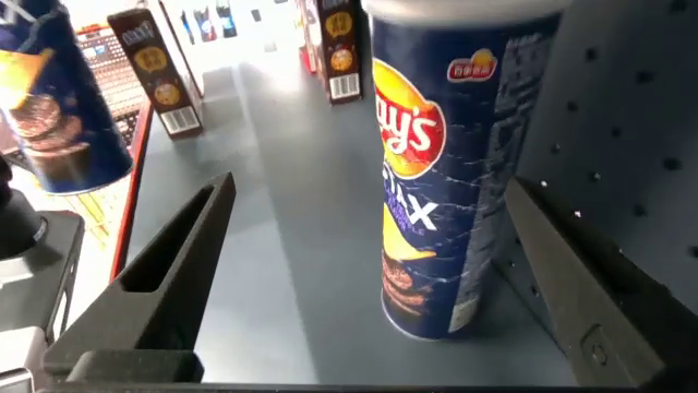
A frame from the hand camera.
Which one's further back, pixel (665,242) or pixel (311,129)?
Answer:
Pixel (311,129).
What depth does the camera see the can at (436,175) at? Roughly is fine. Don't use digits.
Answer:
One hundred forty-two millimetres.
Judging from the image, how far is pixel (55,181) from pixel (599,110)? Roughly is fine. Don't use digits.
Answer:
Three hundred forty-six millimetres.
What's the camera depth reading for pixel (407,35)? Roughly is fine. Don't use digits.
Answer:
One hundred ten millimetres.
Is pixel (296,261) nearer to the camera than pixel (599,110), or the other way round?
Answer:
Pixel (599,110).
pixel (55,181) or pixel (658,194) nearer to camera
Answer:
Pixel (658,194).
What is the true 3D distance from the can at (436,175) to pixel (665,242)? Roughly is fine. Don't use digits.
Answer:
One hundred one millimetres.
How far is it from pixel (658,194) over to pixel (311,129)? Roughly is fine. Don't use digits.
Answer:
Three hundred forty-nine millimetres.
